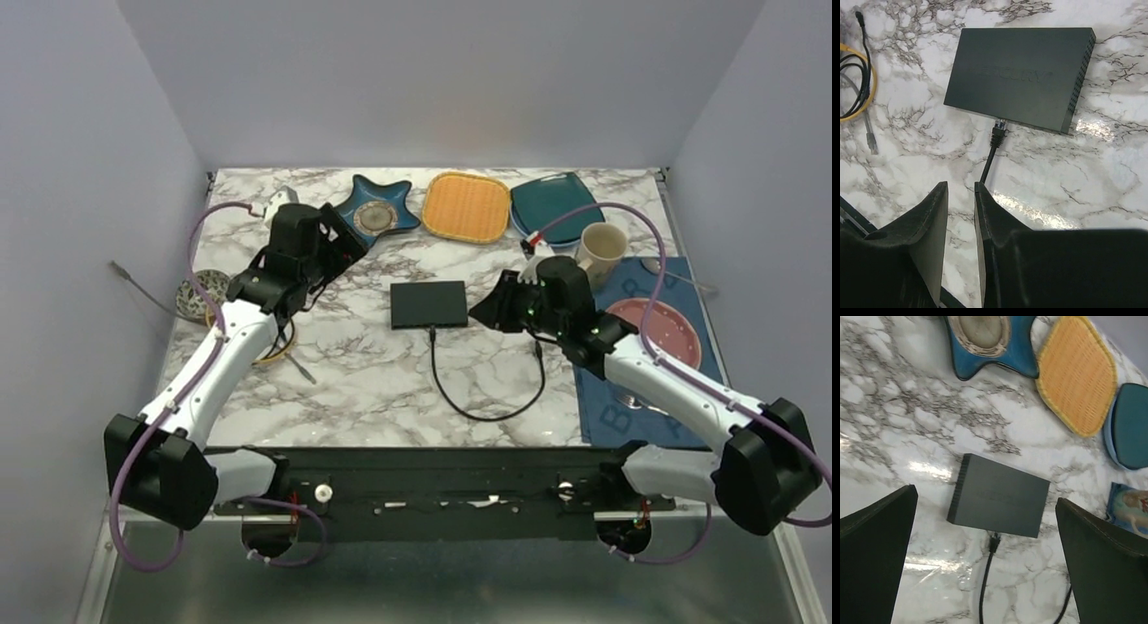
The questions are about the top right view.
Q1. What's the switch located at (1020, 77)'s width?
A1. 98 millimeters

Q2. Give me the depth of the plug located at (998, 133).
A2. The depth is 291 millimeters.

